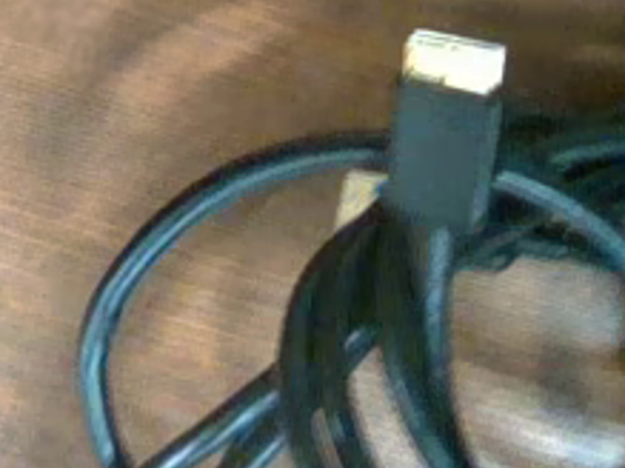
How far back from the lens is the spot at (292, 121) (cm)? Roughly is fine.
18 centimetres
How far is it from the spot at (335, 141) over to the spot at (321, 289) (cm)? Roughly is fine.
3 centimetres
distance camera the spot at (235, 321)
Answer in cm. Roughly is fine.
19 centimetres
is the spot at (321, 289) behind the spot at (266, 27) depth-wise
no
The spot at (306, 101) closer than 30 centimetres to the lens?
yes
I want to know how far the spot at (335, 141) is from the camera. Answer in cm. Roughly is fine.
17 centimetres
